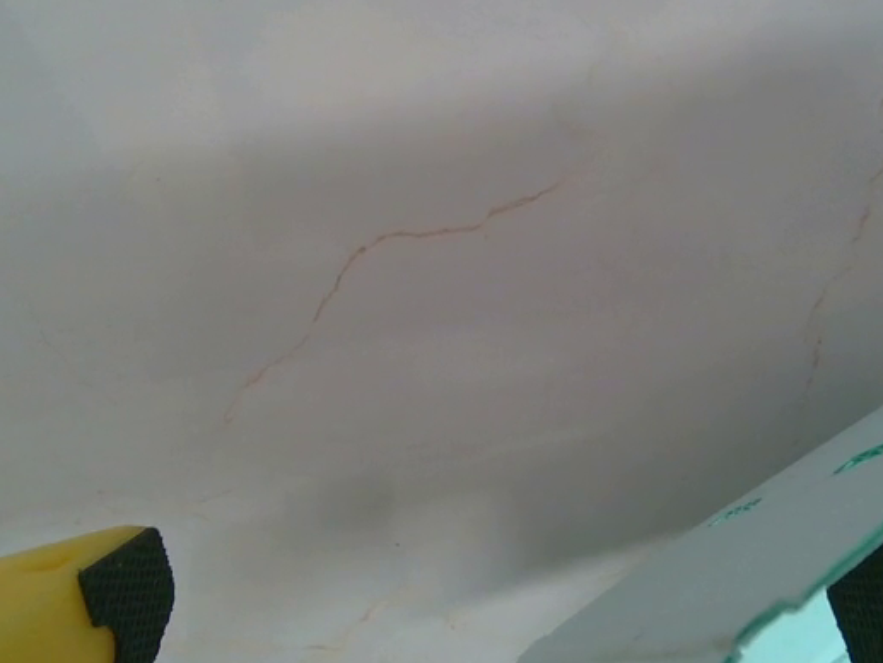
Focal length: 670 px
The arm's lateral step to align the jaws with the thin crack at [813, 327] is 11.1 centimeters to the right.
The forward distance from the fingertips along the approach axis to the thin crack at [813, 327] is 13.9 centimeters.
